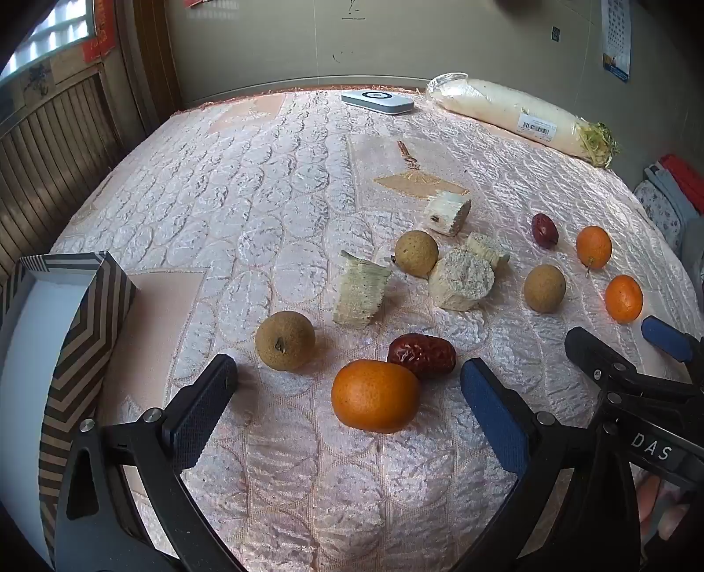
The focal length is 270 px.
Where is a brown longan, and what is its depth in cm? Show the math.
Location: (285, 340)
Opposite edges: (254, 341), (316, 341)
Apparent size = 316 − 254 = 62 px
Physical size ≈ 2.5 cm
Distance = focal length × physical size ÷ apparent size = 270 × 2.5 ÷ 62 = 10.9 cm
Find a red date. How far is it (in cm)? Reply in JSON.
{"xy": [421, 354], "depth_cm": 10.2}
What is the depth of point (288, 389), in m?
0.11
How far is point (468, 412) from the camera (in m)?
0.10
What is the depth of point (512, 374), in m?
0.11
